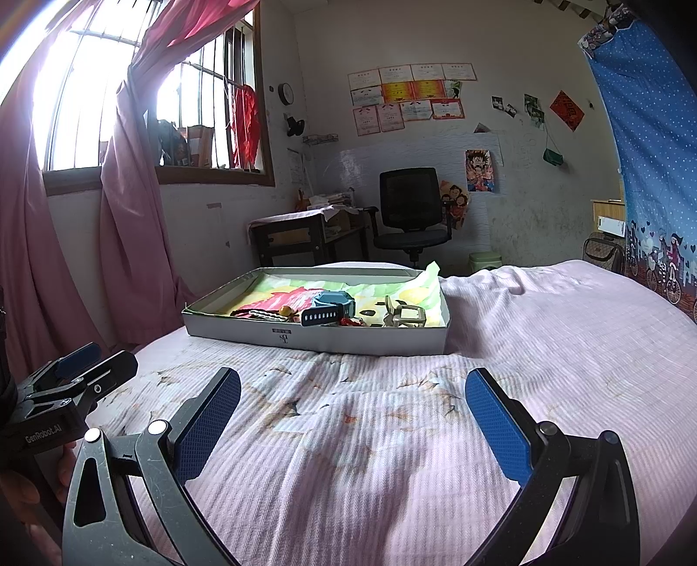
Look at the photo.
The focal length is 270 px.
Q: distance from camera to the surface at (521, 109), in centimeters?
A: That's 157cm.
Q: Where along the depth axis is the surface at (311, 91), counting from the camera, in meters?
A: It's about 1.97m away.
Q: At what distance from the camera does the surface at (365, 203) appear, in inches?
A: It's roughly 86in from the lens.
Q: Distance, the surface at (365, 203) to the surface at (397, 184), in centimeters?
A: It comes to 38cm.
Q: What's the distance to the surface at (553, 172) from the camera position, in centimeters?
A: The camera is 168cm from the surface at (553, 172).
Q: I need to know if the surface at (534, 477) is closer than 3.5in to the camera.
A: Yes
